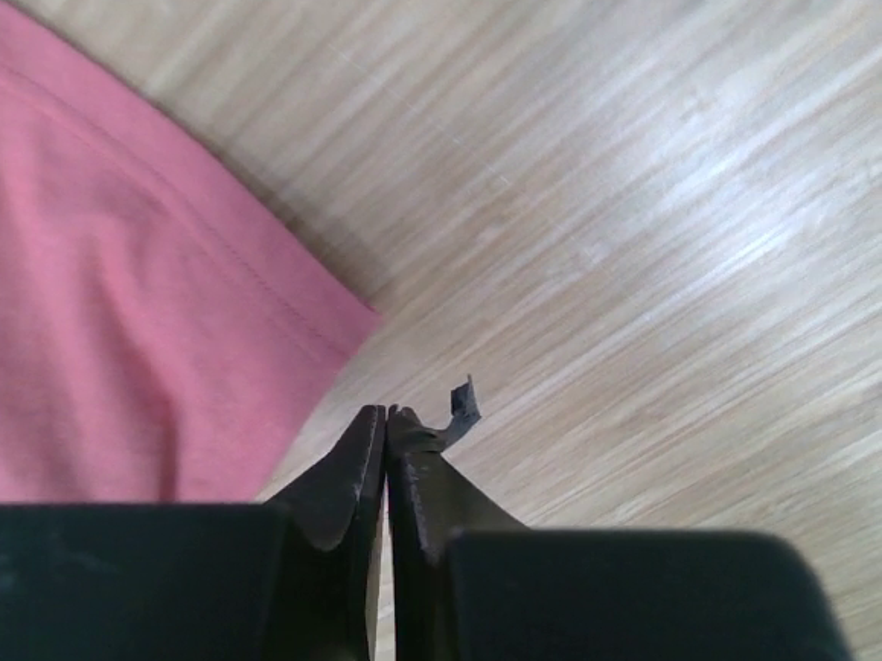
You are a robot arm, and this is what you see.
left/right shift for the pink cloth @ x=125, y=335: 0.074 meters left
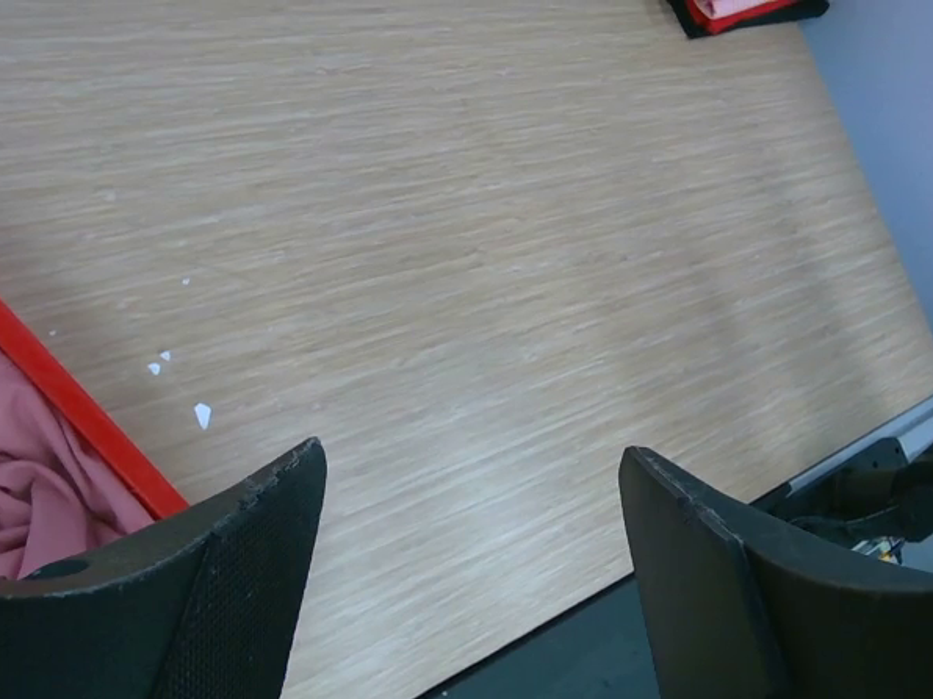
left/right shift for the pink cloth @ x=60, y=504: 0.204 meters left
